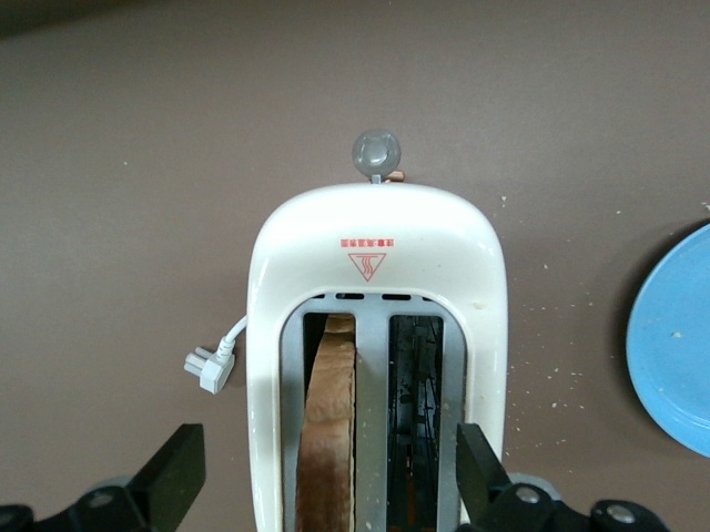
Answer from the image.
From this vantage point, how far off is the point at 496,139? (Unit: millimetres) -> 338 millimetres
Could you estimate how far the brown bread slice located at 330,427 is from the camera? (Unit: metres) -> 0.158 metres
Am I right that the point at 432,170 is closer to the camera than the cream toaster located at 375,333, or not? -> no
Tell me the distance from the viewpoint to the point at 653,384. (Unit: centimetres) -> 33.8 centimetres
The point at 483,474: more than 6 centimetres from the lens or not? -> yes
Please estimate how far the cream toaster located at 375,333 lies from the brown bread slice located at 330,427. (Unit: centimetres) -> 5.9 centimetres
